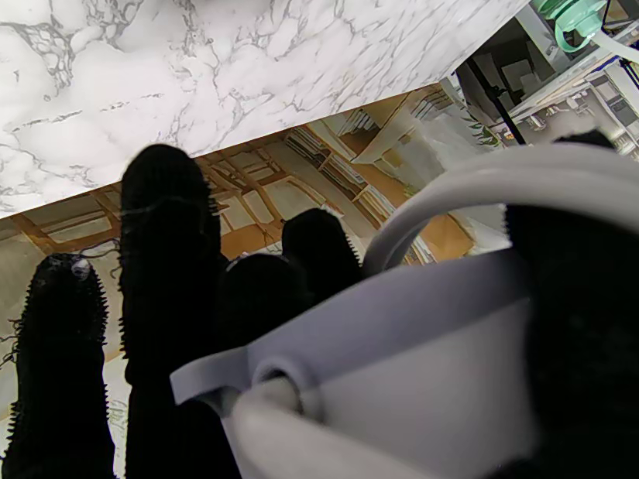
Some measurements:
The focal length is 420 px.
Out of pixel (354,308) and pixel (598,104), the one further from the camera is pixel (598,104).
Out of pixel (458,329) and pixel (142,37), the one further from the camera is pixel (142,37).
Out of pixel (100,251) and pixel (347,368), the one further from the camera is pixel (100,251).
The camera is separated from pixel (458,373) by 0.066 m.
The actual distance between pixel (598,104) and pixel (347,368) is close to 3.650 m.
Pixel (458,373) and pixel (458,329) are 0.007 m apart.
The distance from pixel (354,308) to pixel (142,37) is 0.296 m.
